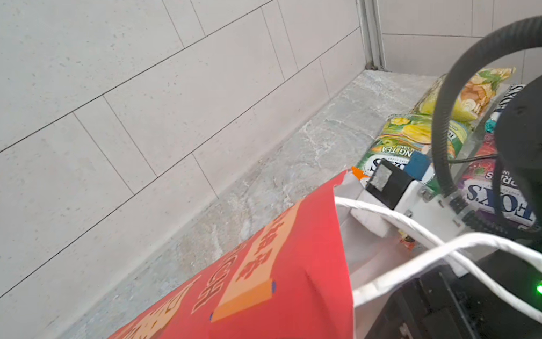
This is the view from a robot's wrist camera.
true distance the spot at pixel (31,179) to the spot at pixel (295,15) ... 45.2 centimetres
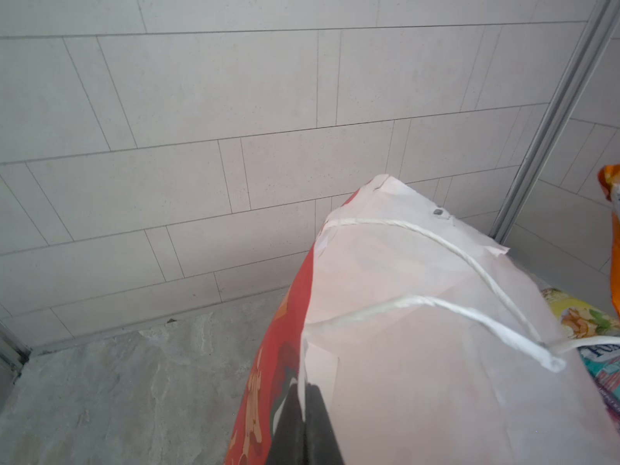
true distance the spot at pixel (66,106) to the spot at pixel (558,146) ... 97.6 centimetres
